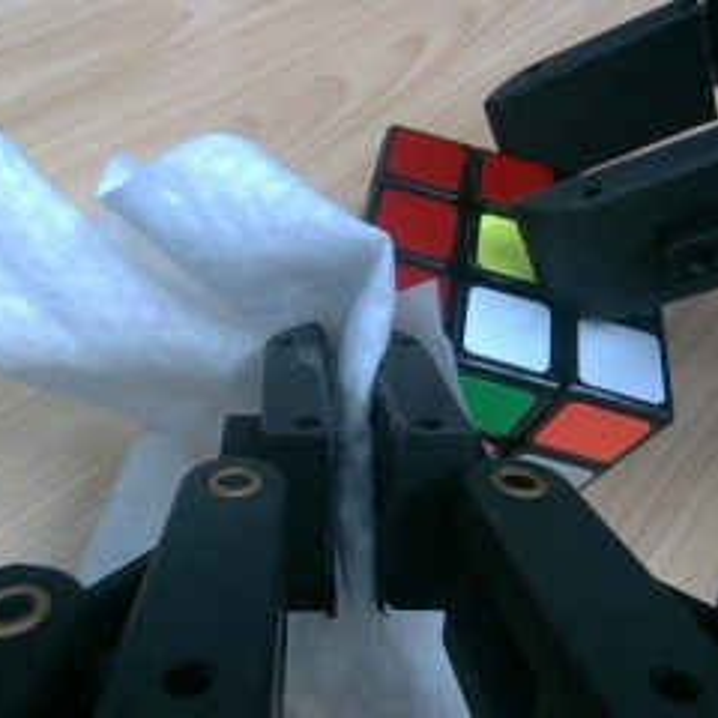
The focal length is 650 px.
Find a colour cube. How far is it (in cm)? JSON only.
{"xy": [560, 375], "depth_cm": 10.5}
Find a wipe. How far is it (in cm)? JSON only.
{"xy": [121, 306], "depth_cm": 8.8}
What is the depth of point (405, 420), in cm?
6.3
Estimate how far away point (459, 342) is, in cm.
10.6
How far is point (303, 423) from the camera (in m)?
0.066
